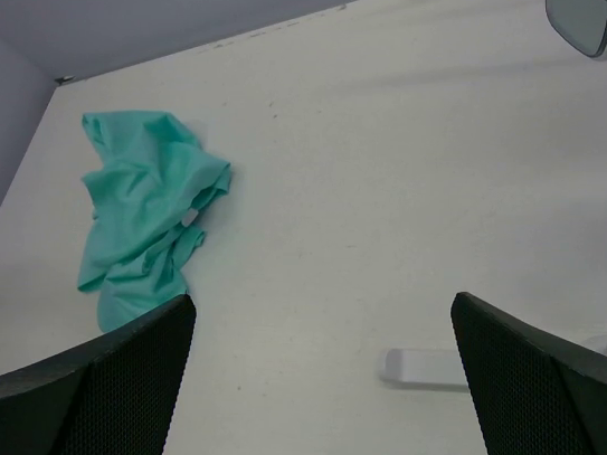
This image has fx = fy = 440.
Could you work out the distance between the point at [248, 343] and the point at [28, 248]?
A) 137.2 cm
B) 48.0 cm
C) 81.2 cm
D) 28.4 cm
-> B)
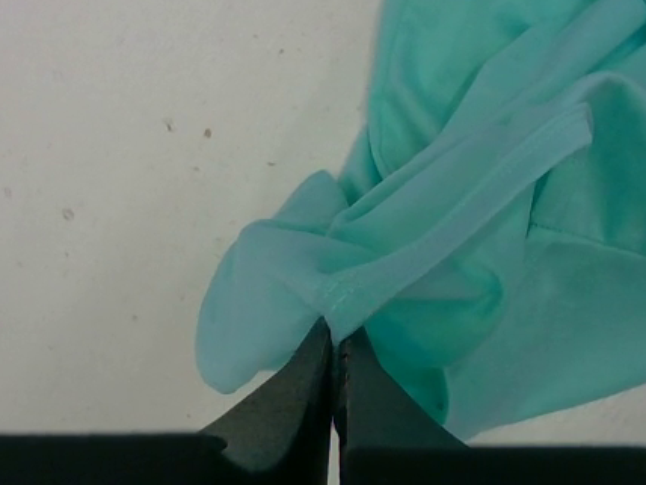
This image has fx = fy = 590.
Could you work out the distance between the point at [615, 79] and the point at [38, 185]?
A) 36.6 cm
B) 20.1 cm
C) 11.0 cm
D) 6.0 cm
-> A)
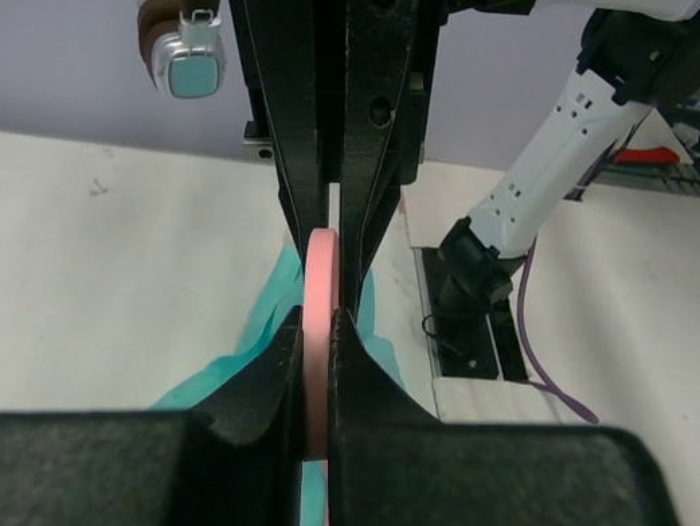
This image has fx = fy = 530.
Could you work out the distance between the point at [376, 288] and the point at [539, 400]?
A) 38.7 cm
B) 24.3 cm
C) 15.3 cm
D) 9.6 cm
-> B)
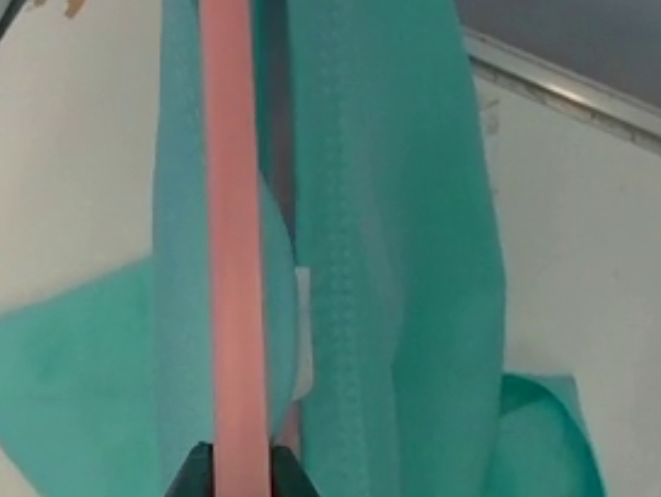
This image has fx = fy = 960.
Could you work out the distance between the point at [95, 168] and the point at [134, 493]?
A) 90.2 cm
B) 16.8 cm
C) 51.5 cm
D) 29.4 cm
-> B)
